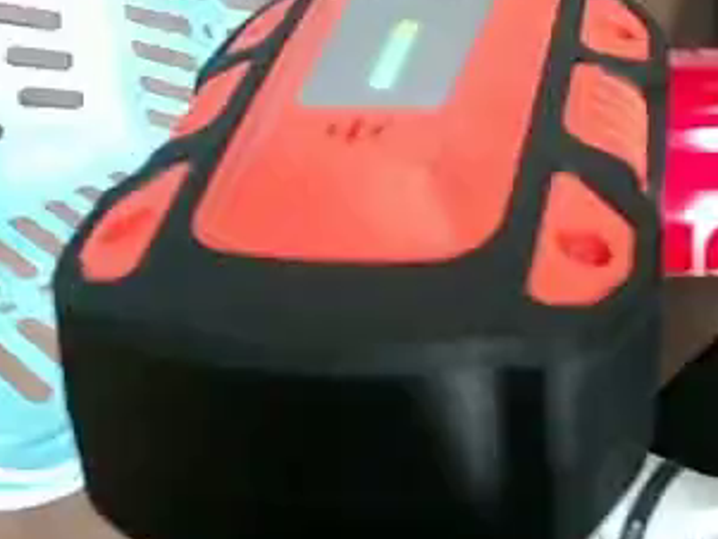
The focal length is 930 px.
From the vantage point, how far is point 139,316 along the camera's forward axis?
8.4cm

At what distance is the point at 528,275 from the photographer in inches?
3.24

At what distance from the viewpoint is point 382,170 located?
9.4 cm

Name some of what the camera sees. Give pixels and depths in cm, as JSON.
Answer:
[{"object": "barcode scanner", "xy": [385, 232], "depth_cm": 8.8}]

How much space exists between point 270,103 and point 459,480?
51 mm

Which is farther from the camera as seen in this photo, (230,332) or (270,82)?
(270,82)

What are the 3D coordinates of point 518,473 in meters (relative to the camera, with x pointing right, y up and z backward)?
(0.014, -0.018, -0.080)

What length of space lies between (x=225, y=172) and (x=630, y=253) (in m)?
0.043

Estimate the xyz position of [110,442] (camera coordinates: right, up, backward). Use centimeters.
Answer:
(-2.3, -1.6, -9.0)

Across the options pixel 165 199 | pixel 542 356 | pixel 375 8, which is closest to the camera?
pixel 542 356

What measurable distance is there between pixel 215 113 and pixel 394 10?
0.095 ft

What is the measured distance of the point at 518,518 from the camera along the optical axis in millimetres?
82

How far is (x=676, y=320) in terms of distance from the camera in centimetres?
130.2

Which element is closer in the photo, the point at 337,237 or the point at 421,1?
the point at 337,237

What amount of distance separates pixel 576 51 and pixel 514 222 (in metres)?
0.038

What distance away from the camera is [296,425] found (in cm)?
8.0

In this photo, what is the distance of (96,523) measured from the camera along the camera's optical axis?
61.9 centimetres

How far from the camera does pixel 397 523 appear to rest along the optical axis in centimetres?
8.2
